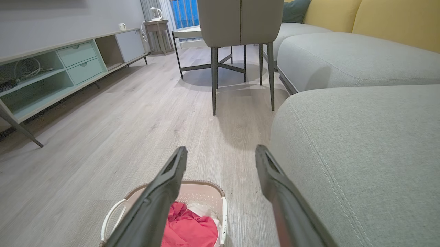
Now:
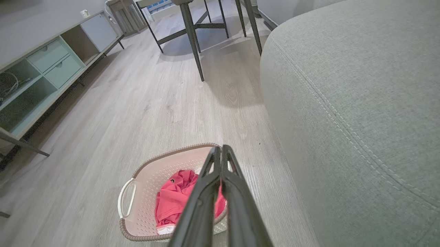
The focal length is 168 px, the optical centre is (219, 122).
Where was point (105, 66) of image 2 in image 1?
[125, 76]
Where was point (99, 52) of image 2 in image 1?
[124, 62]
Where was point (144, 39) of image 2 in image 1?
[168, 61]
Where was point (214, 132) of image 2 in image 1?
[214, 168]
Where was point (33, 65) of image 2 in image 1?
[60, 58]
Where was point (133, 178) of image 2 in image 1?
[125, 199]
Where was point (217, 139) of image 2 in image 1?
[216, 176]
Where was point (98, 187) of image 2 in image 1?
[82, 195]
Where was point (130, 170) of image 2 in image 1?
[120, 185]
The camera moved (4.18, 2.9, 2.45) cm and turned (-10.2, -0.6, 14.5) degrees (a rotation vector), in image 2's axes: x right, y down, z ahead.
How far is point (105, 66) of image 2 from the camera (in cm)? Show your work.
Match in image 1: (125, 76)
Lens distortion: small
Without the rotation = (125, 76) rotated by (10.2, 0.6, -14.5) degrees = (110, 69)
Disparity in x = 110 - 105 = 5 px, too small to triangulate
Depth by eye ~ 203.3 cm
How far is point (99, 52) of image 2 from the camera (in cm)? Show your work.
Match in image 1: (124, 62)
Lens distortion: small
Without the rotation = (124, 62) rotated by (10.2, 0.6, -14.5) degrees = (103, 55)
Disparity in x = 103 - 99 = 4 px, too small to triangulate
Depth by eye ~ 186.7 cm
